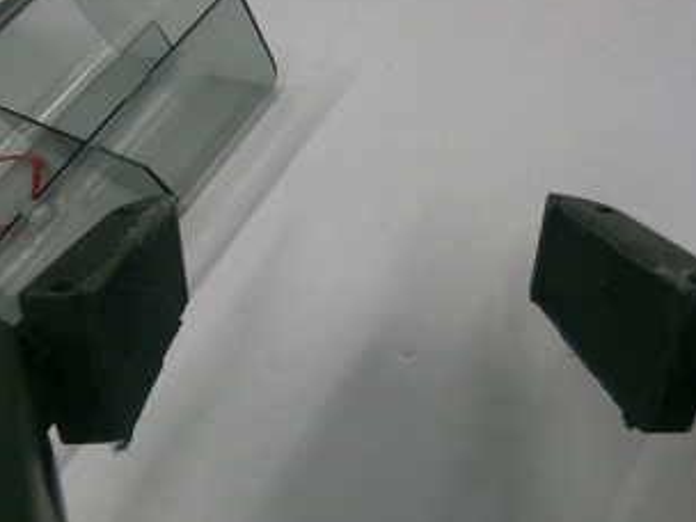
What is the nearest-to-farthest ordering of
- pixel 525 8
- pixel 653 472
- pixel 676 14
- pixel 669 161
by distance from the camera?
1. pixel 653 472
2. pixel 669 161
3. pixel 676 14
4. pixel 525 8

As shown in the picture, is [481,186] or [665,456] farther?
[481,186]

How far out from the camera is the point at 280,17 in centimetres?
25.0

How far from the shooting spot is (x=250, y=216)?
0.182 metres

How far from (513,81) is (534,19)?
4.0 cm

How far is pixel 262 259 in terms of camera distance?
0.586 feet

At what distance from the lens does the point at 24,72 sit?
0.738ft

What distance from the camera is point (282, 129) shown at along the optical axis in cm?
19.5

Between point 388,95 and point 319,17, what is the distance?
0.256ft

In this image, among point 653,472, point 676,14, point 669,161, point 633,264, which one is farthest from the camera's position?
point 676,14

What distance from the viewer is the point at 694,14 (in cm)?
18.2

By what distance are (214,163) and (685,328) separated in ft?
0.551

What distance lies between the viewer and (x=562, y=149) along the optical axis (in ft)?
0.528

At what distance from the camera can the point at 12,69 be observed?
22.1 cm

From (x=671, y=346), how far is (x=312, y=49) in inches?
7.69

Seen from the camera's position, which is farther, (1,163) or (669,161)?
(1,163)

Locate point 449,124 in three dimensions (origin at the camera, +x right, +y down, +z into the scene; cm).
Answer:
(3.6, -4.8, 17.7)

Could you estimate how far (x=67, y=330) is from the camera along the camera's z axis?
7.1cm

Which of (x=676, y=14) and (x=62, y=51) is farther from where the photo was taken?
(x=62, y=51)

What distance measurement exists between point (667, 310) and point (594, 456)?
0.225 feet

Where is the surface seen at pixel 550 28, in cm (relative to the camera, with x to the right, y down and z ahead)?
(7.9, -9.1, 19.5)

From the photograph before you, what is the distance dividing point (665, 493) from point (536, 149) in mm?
102

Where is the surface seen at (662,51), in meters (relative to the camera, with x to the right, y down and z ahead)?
(0.109, -0.073, 0.174)
